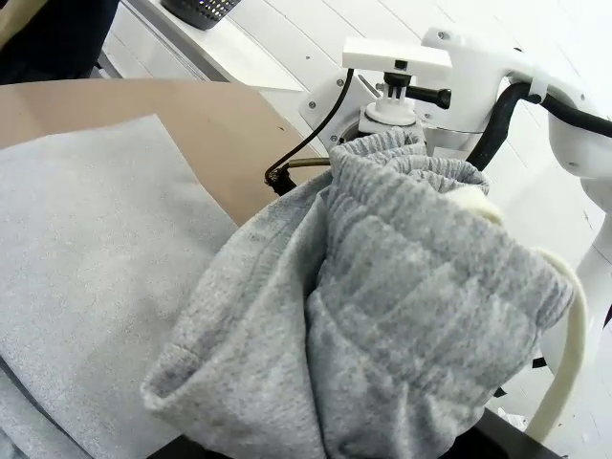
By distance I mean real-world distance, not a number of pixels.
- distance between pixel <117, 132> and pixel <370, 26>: 158.4 centimeters.
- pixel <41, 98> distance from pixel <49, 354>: 24.2 centimeters.
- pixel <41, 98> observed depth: 24.0 centimeters.
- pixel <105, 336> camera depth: 17.8 centimeters.
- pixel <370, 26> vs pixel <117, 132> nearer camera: Pixel <117, 132>.
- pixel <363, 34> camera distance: 149.7 centimeters.
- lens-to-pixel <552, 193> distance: 151.9 centimeters.
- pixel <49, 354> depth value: 14.3 centimeters.
